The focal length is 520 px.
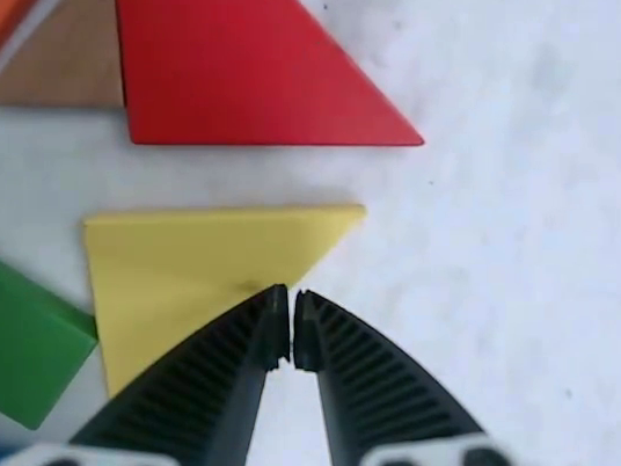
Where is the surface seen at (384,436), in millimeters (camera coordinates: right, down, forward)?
(12, 33, 85)

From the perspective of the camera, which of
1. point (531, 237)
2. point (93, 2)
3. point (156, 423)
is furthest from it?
point (531, 237)

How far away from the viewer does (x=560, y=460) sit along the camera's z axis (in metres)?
0.148

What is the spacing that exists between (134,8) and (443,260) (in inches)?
3.58

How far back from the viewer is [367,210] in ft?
0.421

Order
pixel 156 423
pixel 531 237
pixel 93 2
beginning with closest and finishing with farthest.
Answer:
pixel 156 423, pixel 93 2, pixel 531 237

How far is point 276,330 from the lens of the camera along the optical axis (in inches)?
4.57

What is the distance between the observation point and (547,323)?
13.6 centimetres

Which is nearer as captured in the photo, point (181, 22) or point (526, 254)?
point (181, 22)

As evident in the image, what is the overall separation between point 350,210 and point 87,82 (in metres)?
0.064

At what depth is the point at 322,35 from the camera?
0.111m

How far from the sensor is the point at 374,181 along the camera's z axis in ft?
0.414

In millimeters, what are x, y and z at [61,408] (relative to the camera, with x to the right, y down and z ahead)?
(-69, 49, 146)

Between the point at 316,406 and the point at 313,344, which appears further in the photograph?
the point at 316,406

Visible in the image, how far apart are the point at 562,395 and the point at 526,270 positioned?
39mm

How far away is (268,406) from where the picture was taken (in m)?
0.145

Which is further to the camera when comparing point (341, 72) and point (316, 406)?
point (316, 406)

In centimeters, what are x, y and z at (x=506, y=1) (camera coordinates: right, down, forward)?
(4.3, -5.1, 11.4)

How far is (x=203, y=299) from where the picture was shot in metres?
0.130

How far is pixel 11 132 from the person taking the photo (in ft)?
0.408

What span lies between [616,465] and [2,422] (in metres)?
0.174

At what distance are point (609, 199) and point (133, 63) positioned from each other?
4.51 inches

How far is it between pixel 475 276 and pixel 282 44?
7.3 cm
